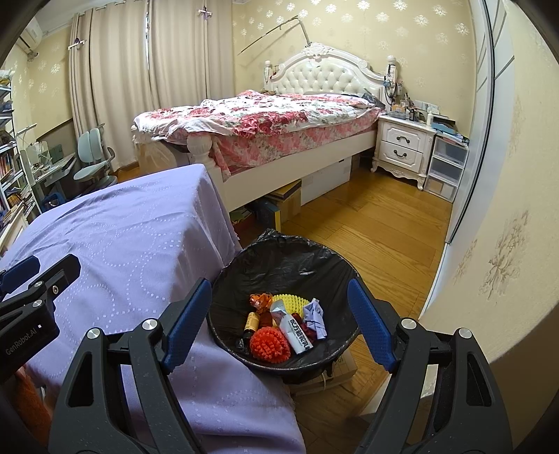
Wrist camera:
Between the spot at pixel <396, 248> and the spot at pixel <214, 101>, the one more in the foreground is the spot at pixel <396, 248>.
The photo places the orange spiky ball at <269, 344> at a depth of 11.0 in.
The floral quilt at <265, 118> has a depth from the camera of 33.6 in.
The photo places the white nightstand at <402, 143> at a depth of 59.7 in.
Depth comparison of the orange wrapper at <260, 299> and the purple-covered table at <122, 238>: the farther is the orange wrapper.
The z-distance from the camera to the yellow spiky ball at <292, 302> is 14.9 in.
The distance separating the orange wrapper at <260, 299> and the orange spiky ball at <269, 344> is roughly 4.1 in.
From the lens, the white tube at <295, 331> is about 12.0 in away.
